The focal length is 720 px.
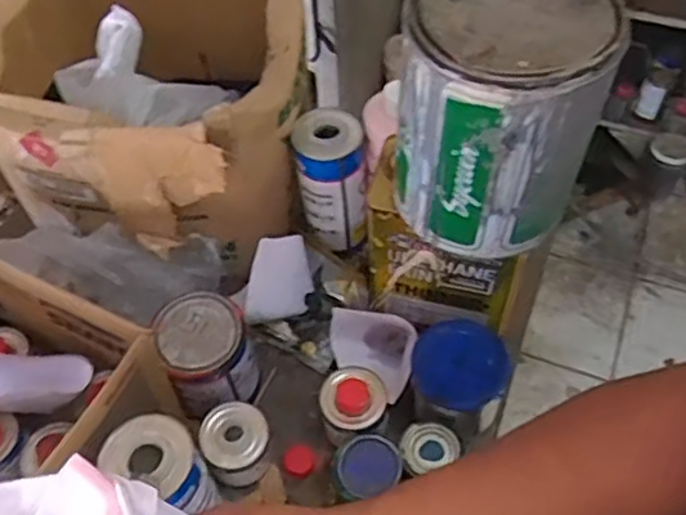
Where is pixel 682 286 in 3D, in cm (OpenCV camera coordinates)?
(82.8, 7.1, 176.3)

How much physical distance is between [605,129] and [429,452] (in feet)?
4.808

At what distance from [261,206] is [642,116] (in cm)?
145.5

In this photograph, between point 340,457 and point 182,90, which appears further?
point 182,90

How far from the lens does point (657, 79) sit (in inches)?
75.88

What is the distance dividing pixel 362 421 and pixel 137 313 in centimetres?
31.4

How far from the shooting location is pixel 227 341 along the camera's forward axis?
2.526 feet

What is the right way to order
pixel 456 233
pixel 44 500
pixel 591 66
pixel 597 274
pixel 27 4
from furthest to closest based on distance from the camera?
1. pixel 597 274
2. pixel 27 4
3. pixel 456 233
4. pixel 591 66
5. pixel 44 500

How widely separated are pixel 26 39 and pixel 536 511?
0.801 metres

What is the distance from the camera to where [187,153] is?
724mm

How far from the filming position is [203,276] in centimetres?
87.7

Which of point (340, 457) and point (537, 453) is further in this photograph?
point (340, 457)

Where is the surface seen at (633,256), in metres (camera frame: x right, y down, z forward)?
(0.739, -0.001, 1.836)

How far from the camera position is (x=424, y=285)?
0.795 m

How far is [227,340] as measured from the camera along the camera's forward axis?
30.32 inches

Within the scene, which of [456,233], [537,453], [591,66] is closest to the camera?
[537,453]

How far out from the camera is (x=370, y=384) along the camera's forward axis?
2.580 ft

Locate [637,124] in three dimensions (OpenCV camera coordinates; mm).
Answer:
(786, -355, 1929)

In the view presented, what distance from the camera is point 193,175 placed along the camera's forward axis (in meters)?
0.743

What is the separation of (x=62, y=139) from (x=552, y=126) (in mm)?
493

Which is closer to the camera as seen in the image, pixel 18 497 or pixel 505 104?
pixel 18 497

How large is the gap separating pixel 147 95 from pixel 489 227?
455mm

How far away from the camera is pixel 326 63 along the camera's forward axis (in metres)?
1.478
